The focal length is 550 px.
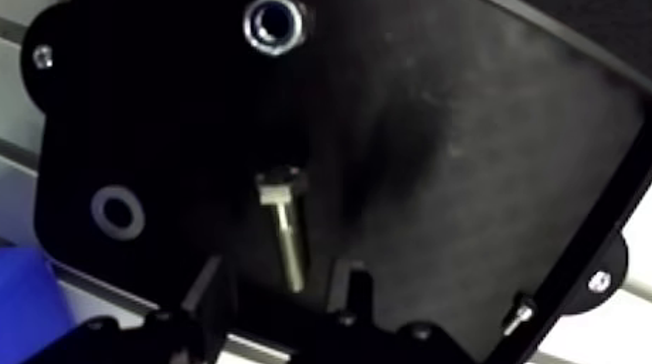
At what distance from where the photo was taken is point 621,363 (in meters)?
0.212

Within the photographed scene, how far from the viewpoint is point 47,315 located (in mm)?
211

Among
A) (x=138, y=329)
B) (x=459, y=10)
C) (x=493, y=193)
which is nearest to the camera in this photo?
(x=138, y=329)

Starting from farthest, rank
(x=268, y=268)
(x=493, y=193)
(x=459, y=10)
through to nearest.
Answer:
(x=268, y=268) → (x=493, y=193) → (x=459, y=10)

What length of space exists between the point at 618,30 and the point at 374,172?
3.391 ft

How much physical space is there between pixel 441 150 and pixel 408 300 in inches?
2.43

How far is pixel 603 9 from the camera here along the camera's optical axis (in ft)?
3.163

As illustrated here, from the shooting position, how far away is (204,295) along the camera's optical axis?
14.9 centimetres

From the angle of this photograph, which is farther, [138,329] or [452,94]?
[452,94]

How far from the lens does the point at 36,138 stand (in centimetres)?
19.6

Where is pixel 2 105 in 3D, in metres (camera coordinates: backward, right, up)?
(-0.192, -0.133, 0.033)

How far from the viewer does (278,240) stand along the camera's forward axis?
18.6 centimetres

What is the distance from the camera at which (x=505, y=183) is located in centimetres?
18.0

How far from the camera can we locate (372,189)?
186 millimetres

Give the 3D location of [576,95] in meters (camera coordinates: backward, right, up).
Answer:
(-0.164, 0.082, 0.030)

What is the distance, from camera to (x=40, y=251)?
217 mm

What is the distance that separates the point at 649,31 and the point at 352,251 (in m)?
1.077

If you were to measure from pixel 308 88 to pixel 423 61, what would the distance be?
3.8cm

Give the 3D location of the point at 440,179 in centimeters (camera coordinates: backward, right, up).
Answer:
(-18.2, 3.9, 0.1)

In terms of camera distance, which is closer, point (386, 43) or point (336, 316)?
point (336, 316)

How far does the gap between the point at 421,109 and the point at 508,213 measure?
49 millimetres

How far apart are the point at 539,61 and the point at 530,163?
3.6 centimetres

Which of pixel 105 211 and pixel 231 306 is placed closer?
pixel 231 306
